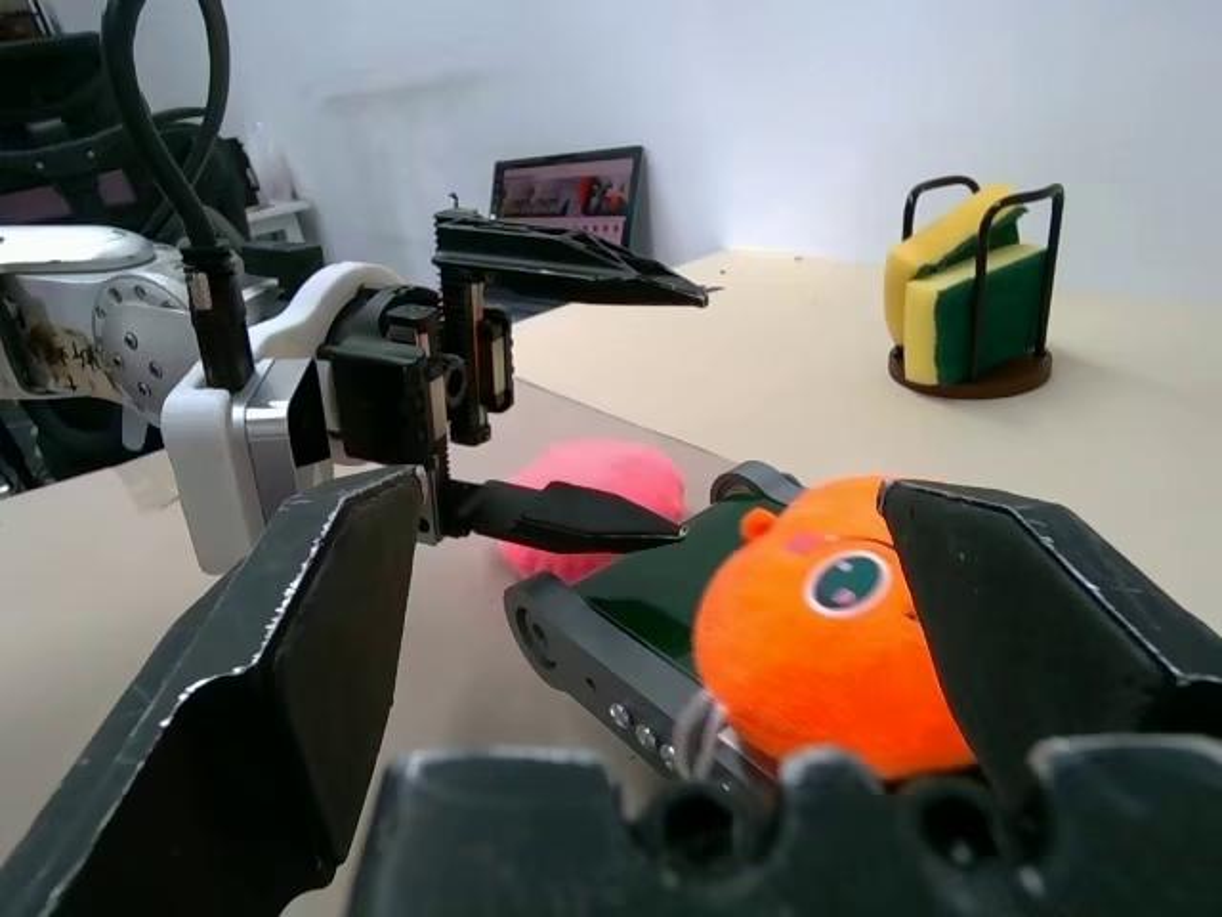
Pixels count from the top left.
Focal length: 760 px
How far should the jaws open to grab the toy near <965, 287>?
4.1 inches

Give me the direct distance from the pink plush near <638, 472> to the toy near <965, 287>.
10.0 inches

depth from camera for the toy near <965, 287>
18.1 inches

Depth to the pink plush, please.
14.2 inches

